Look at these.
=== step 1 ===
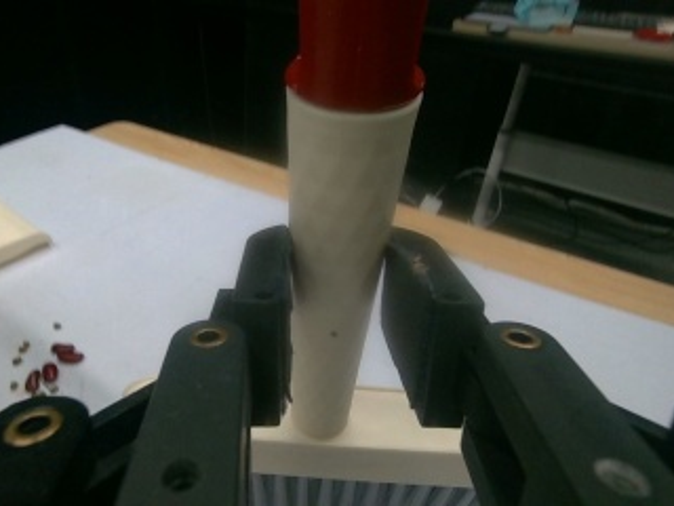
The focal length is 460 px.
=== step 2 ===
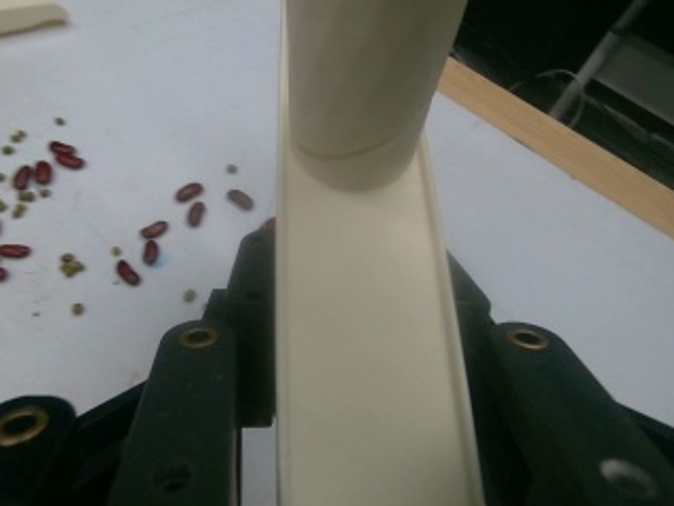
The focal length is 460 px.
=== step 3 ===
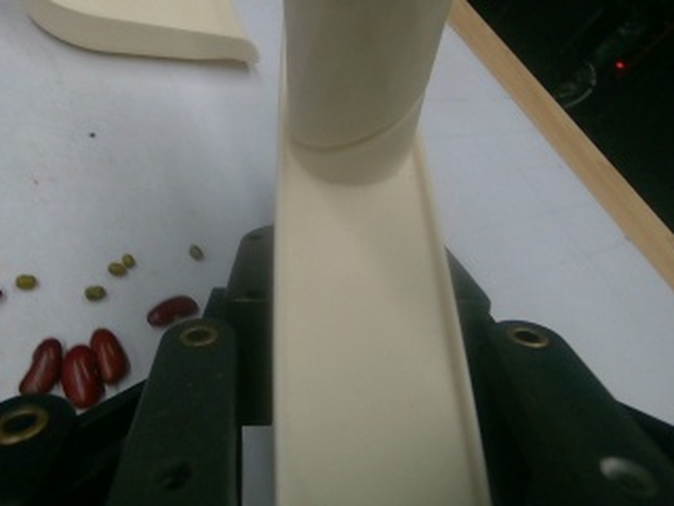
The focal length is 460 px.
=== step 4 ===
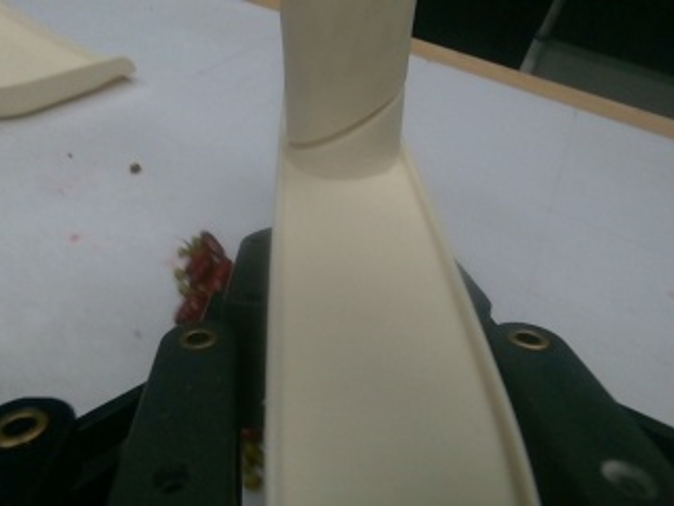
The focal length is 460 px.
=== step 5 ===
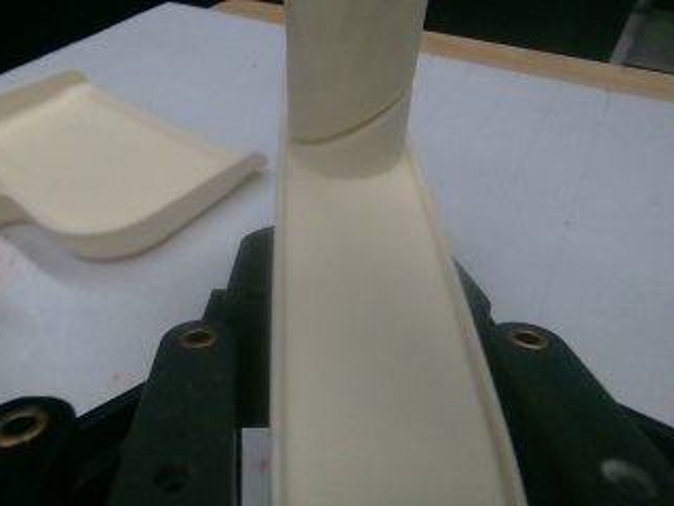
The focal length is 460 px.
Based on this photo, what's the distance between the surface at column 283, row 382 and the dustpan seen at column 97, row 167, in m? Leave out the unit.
0.218
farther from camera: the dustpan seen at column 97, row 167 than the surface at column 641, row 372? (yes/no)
yes
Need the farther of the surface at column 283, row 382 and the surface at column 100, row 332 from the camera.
surface at column 100, row 332
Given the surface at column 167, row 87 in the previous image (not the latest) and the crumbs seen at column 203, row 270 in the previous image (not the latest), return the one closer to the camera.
crumbs seen at column 203, row 270 in the previous image (not the latest)
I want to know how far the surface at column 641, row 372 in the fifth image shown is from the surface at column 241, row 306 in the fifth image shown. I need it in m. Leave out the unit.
0.149
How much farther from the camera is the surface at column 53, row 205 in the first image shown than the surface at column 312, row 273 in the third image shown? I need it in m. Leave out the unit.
0.363
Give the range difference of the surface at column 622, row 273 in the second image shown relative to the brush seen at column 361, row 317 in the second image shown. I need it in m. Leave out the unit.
0.221
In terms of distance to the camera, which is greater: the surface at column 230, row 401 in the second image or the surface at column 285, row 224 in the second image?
surface at column 285, row 224 in the second image
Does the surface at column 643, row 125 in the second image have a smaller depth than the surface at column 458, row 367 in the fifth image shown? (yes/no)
no
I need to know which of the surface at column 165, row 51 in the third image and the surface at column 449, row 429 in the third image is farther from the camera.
surface at column 165, row 51 in the third image
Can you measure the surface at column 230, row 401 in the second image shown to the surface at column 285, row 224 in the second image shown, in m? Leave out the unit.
0.040
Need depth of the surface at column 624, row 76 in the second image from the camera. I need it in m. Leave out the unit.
1.396
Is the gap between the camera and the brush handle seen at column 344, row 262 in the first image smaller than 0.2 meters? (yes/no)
yes
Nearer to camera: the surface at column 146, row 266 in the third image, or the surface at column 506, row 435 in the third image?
surface at column 506, row 435 in the third image
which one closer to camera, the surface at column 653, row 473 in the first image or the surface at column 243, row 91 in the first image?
surface at column 653, row 473 in the first image
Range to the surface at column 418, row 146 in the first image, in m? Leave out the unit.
1.845
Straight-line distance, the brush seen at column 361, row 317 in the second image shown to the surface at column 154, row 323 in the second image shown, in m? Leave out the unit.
0.156
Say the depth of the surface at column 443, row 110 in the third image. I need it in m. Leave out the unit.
0.279
